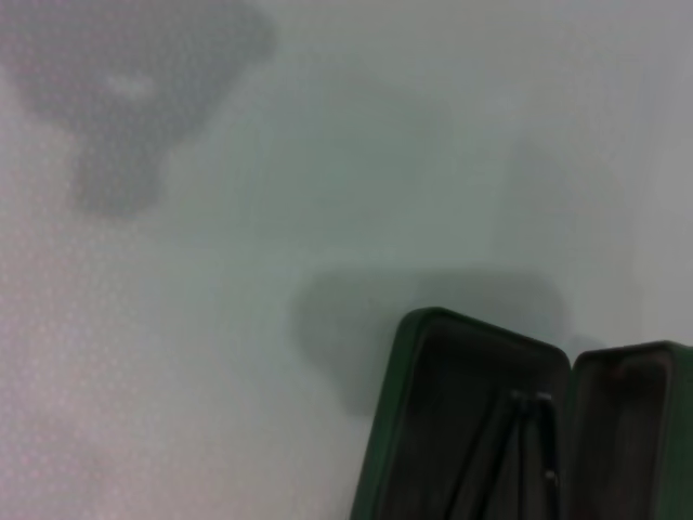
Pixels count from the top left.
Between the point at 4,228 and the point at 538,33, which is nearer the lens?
the point at 4,228

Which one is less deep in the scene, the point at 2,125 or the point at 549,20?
the point at 2,125

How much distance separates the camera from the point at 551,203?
9.7 inches

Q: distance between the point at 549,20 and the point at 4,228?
8.0 inches

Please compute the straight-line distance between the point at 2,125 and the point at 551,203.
7.1 inches

